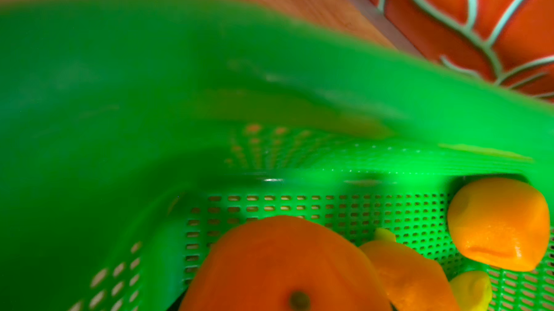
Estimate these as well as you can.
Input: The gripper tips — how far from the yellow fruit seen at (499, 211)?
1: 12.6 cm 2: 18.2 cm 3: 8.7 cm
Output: 2
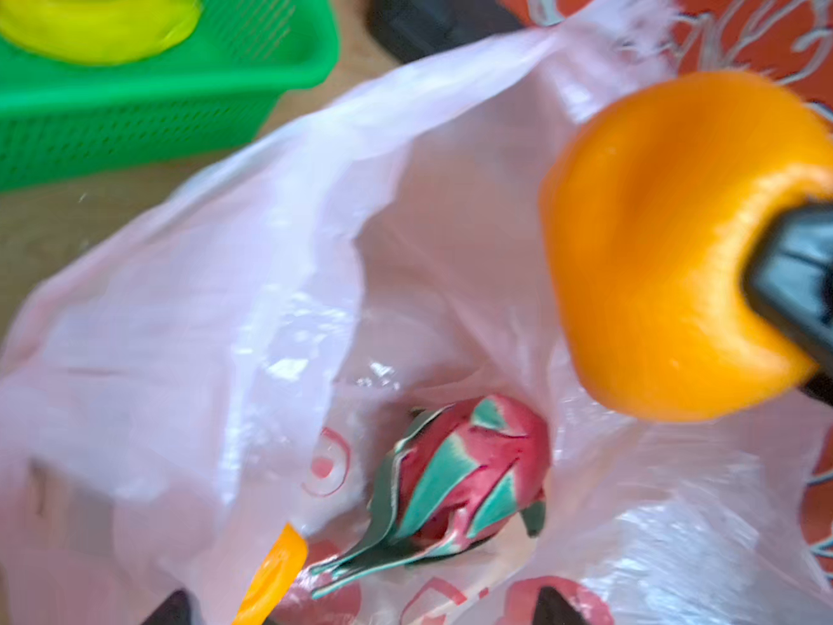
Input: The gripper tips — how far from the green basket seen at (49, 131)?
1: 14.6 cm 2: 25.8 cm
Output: 2
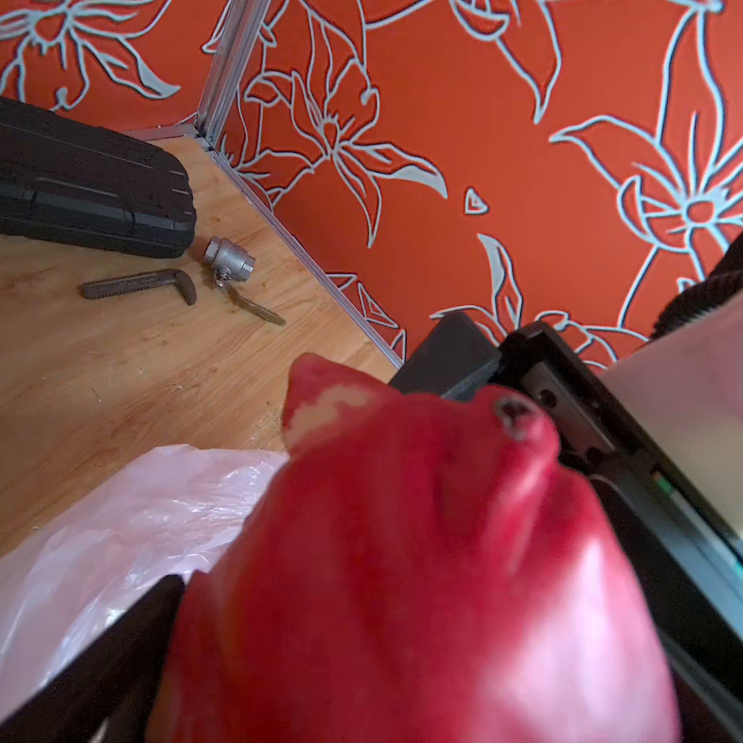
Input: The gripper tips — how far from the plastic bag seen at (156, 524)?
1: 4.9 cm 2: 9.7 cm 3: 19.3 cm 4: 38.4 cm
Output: 3
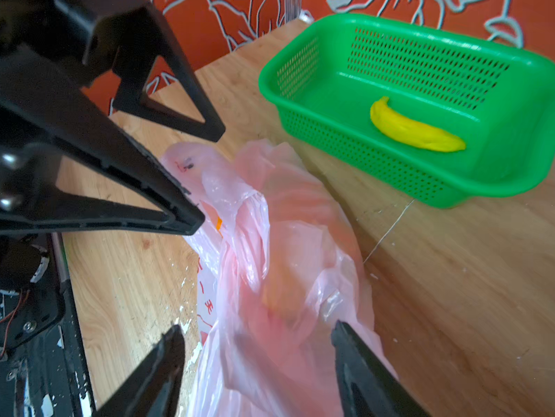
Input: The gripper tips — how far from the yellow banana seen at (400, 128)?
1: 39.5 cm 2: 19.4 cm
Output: 1
